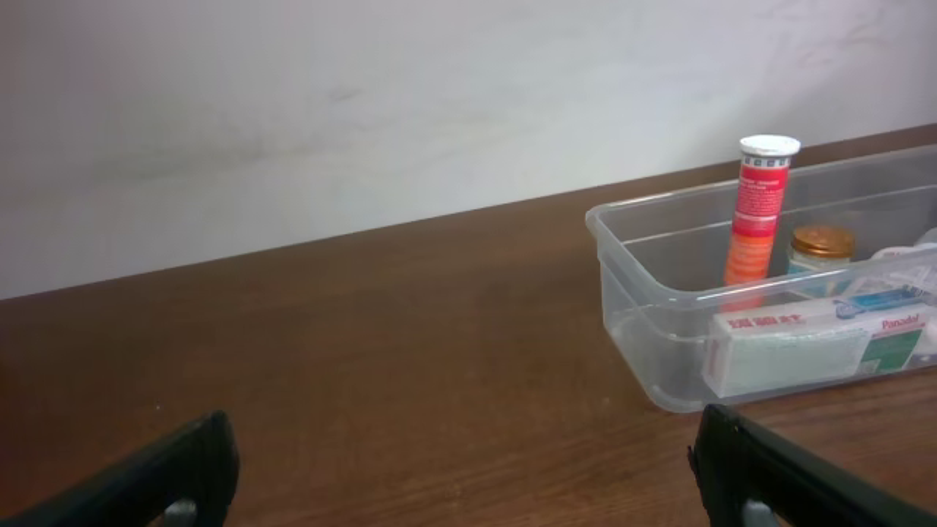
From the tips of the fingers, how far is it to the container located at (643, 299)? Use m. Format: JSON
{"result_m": 0.206}
